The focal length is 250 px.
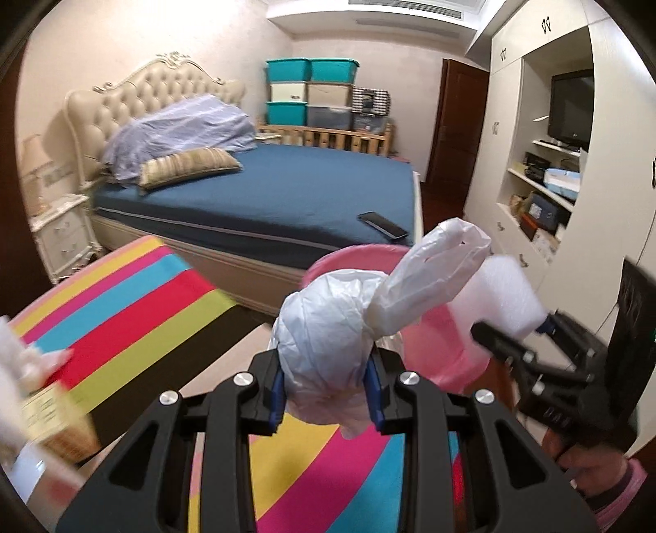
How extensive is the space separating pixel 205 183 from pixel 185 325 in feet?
3.402

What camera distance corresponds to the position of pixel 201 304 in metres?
0.271

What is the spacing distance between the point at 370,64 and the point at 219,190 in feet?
11.413

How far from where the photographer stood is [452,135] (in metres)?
2.886

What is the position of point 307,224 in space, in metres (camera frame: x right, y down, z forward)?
(-0.062, -0.140, 0.766)

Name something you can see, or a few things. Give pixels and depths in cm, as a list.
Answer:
- bed (287,197): 92.7 cm
- striped desk (135,312): 24.2 cm
- pink bin (431,353): 25.4 cm
- knotted white plastic bag (328,332): 8.8 cm

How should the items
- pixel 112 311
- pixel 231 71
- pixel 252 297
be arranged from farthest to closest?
pixel 231 71, pixel 252 297, pixel 112 311

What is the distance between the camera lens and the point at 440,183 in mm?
3322

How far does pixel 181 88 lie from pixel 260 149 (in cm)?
100.2

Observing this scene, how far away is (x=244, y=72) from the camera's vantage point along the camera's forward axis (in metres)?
2.270

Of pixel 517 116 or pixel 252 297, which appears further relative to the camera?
pixel 517 116

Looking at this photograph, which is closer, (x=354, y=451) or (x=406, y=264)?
(x=406, y=264)

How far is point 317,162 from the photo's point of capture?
1.497 metres

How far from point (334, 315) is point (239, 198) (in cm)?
92.7

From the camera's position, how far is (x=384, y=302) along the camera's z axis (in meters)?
0.093

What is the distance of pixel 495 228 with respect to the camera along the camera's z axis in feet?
5.101

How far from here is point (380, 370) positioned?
0.269ft

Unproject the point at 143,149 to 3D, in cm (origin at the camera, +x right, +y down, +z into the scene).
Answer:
(-111.1, -72.3, 109.3)
